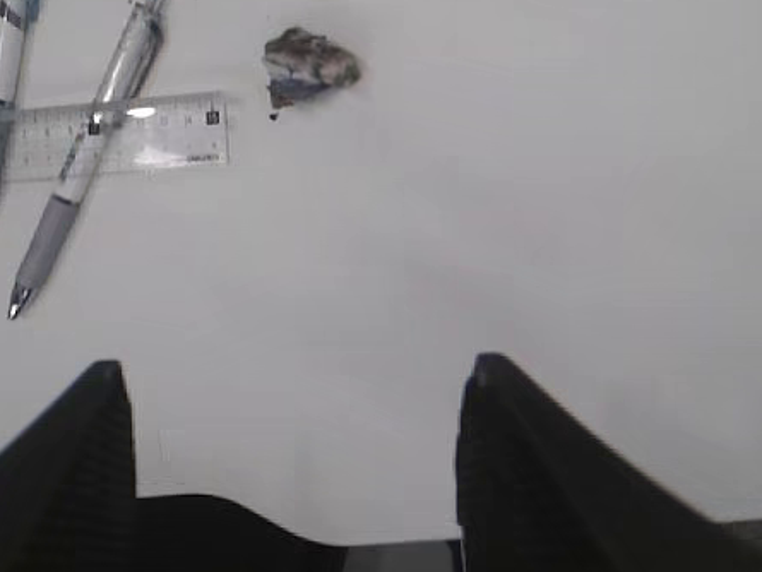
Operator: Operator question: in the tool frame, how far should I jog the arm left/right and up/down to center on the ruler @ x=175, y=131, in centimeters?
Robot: 4.1 cm left, 3.7 cm down.
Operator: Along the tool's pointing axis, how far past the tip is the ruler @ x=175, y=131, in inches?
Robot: 8.6 in.
